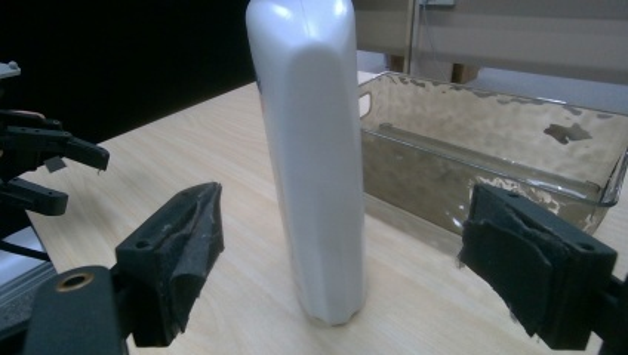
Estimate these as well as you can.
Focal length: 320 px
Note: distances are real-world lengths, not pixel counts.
point-to-point distance pixel (514, 234)–pixel (331, 228):
0.111 m
sensor-to-pixel (331, 228) distance:
0.180 m
camera-to-pixel (86, 253) distance:
0.313 m
pixel (514, 234) depth:
0.077 m
